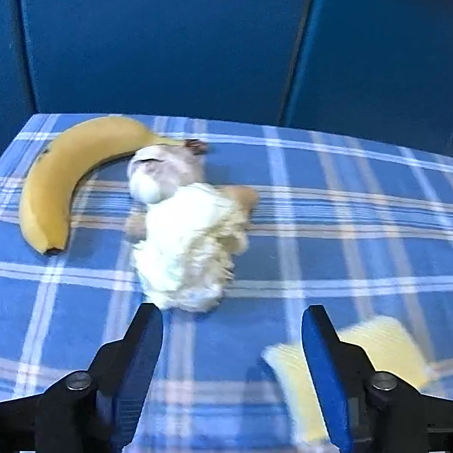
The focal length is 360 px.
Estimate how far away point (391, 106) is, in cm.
60.1
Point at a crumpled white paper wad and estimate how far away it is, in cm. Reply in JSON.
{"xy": [186, 259], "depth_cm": 16.5}
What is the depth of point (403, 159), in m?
0.342
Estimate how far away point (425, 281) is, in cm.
23.5
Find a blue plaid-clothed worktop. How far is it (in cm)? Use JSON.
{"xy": [359, 219], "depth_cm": 26.8}
